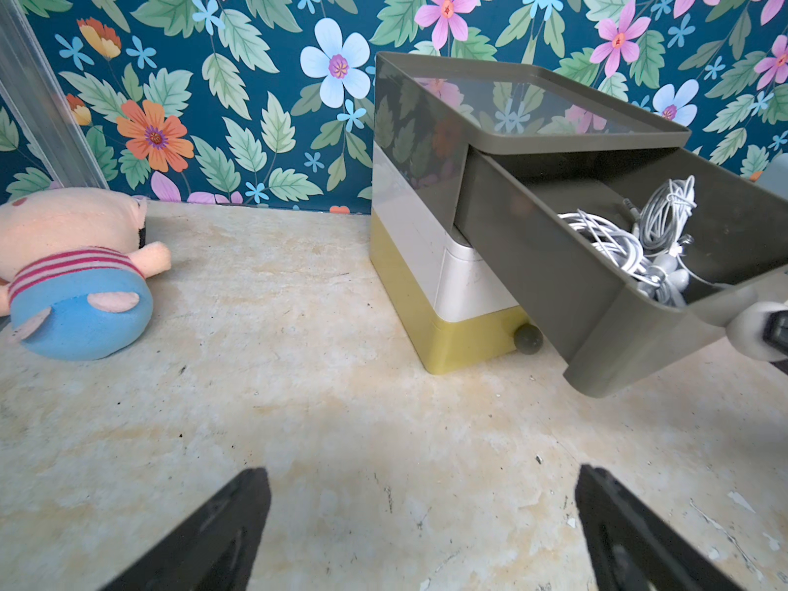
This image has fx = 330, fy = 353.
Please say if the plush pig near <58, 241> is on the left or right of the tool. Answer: left
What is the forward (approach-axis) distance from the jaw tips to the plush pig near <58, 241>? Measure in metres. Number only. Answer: 0.204
